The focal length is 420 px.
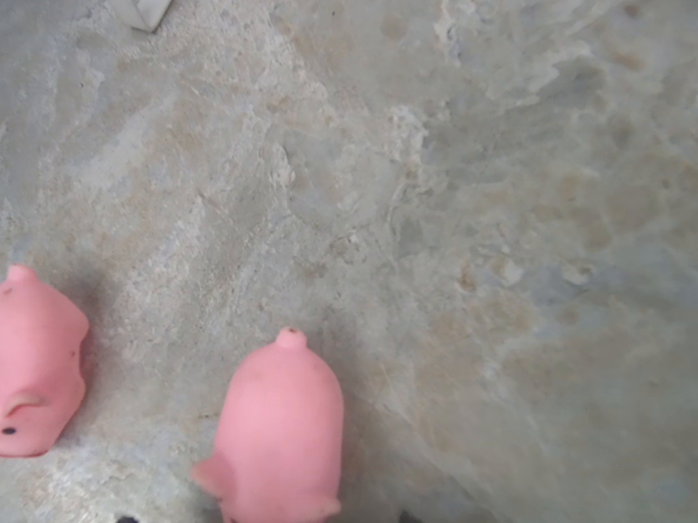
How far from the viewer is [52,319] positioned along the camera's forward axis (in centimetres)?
10.1

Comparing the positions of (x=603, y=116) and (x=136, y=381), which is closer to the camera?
(x=136, y=381)

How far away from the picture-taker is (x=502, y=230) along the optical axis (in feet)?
0.439

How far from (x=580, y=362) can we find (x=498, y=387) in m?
0.022

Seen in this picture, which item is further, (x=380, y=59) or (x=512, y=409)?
(x=380, y=59)

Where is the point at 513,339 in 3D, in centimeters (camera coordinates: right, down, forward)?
(4.3, 2.1, 12.4)

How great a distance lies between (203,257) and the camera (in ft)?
0.422

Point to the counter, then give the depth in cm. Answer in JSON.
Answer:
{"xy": [544, 187], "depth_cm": 13.8}

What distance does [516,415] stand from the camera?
118mm

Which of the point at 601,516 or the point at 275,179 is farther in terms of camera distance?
the point at 275,179

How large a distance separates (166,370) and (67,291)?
0.044 metres

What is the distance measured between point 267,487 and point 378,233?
0.075 metres

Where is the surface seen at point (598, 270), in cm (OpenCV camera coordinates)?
(6.6, 0.3, 13.1)

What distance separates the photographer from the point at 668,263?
13.2 centimetres

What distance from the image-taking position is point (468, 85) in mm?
149

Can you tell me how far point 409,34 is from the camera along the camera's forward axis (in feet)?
0.508

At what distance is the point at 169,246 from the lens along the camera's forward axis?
130 mm

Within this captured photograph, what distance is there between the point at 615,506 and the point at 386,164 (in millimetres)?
103
